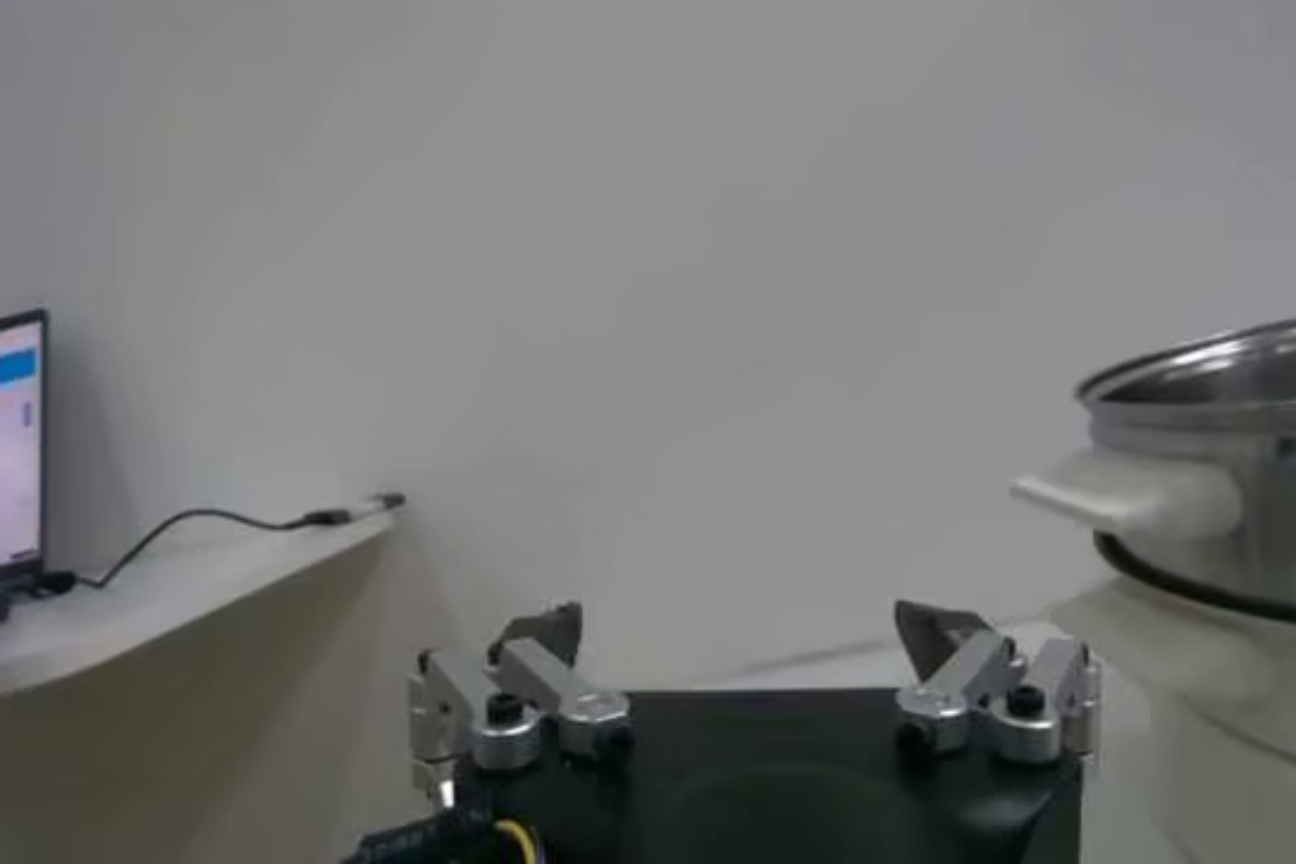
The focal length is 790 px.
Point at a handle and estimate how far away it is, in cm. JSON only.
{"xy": [1125, 492], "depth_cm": 28.6}
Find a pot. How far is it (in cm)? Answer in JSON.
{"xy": [1261, 480], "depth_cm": 25.8}
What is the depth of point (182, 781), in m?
0.788
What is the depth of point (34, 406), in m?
0.723
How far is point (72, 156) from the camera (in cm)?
72.6
